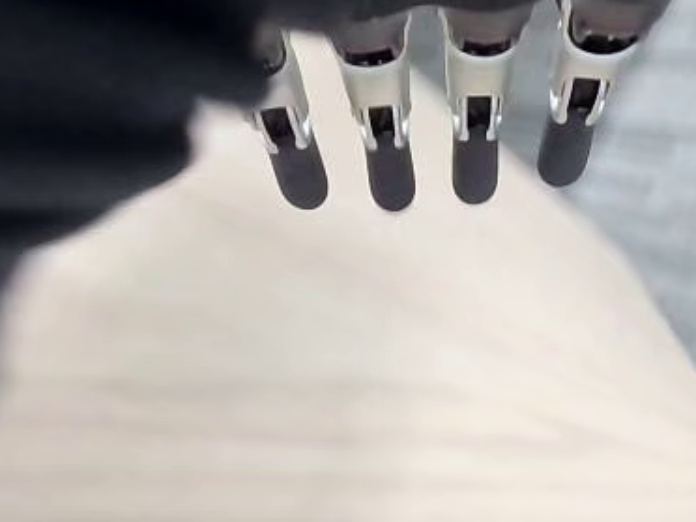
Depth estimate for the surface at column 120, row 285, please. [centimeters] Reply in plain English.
The surface at column 120, row 285 lies at roughly 19.3 centimeters from the camera.
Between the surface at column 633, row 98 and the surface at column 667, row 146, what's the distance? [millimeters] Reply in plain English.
Measured point to point, the surface at column 633, row 98 and the surface at column 667, row 146 are 125 millimeters apart.
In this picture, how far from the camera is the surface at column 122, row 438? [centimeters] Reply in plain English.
The surface at column 122, row 438 appears at a camera distance of 16.5 centimeters.
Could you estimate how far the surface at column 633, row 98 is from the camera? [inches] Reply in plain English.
The surface at column 633, row 98 sits 35.5 inches from the camera.
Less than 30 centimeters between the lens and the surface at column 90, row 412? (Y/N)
Y.
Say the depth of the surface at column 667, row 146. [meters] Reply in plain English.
Relative to the camera, the surface at column 667, row 146 sits at a depth of 0.819 meters.
